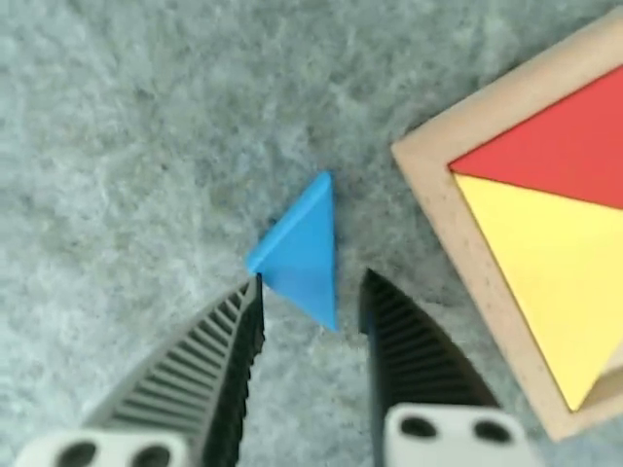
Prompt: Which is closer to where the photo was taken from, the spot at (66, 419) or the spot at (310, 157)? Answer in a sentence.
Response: The spot at (310, 157) is closer to the camera.

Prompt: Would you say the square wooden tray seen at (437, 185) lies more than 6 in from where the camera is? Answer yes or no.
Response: No.

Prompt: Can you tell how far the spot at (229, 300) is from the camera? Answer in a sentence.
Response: The spot at (229, 300) sits about 4.3 in away.

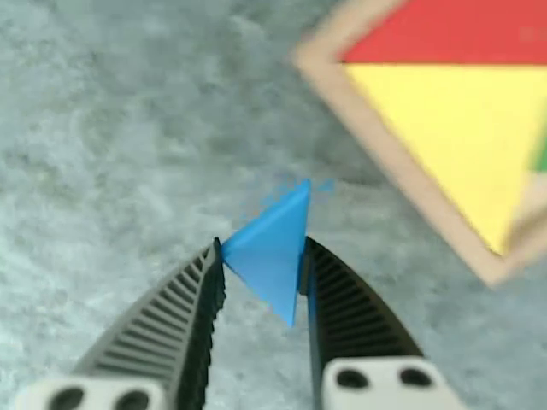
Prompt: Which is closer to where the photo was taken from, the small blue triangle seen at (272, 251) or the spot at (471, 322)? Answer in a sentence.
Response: The small blue triangle seen at (272, 251) is closer to the camera.

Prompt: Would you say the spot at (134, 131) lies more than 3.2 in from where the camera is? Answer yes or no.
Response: Yes.

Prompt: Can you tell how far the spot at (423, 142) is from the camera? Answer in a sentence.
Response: The spot at (423, 142) sits about 5.0 in away.

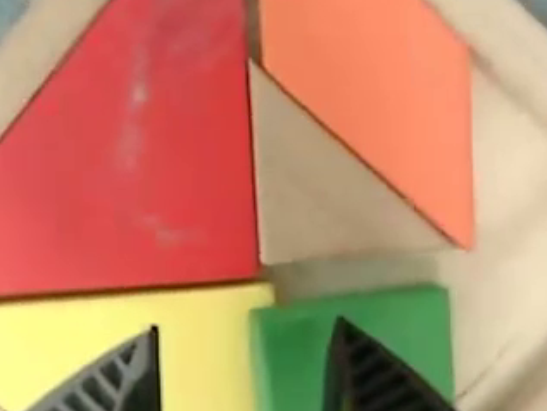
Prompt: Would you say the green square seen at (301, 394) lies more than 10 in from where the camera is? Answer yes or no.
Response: No.

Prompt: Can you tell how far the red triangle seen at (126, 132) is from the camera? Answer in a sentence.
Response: The red triangle seen at (126, 132) sits about 5.1 in away.

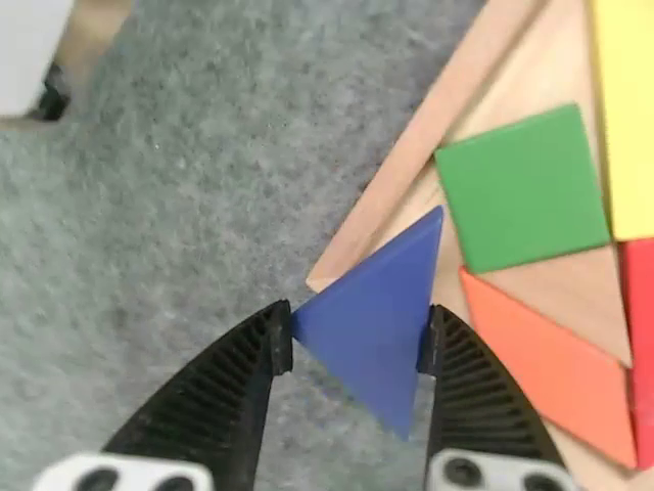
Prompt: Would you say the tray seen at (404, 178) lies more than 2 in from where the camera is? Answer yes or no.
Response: Yes.

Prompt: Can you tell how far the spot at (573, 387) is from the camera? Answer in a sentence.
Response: The spot at (573, 387) sits about 5.6 in away.

